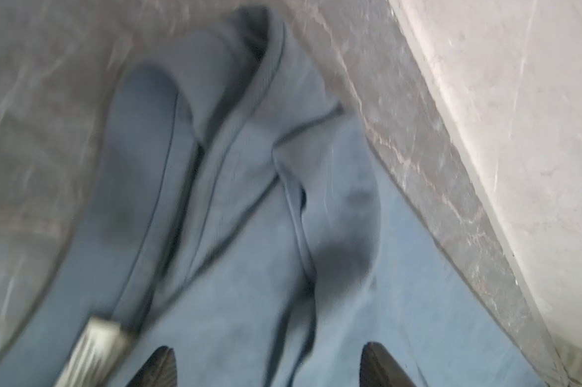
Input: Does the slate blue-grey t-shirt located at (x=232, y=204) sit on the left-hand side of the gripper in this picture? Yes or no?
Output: yes
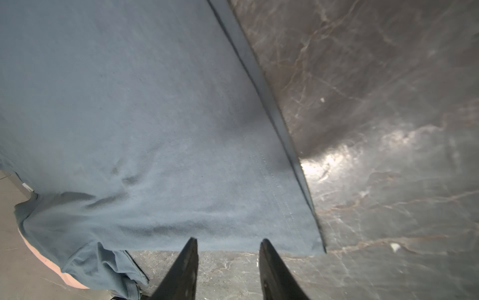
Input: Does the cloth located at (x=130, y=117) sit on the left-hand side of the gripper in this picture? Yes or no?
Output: yes
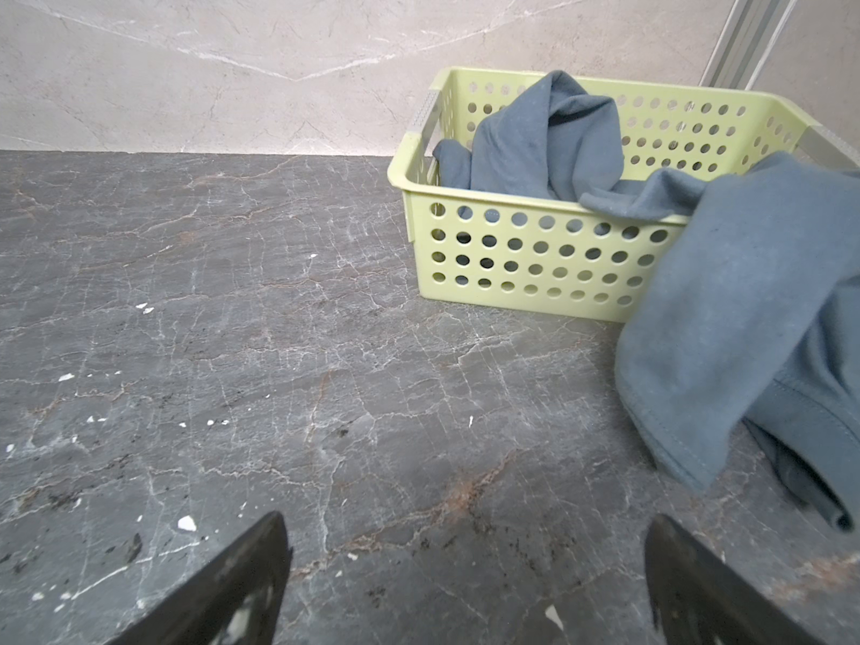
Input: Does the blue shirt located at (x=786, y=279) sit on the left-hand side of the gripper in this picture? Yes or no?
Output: no
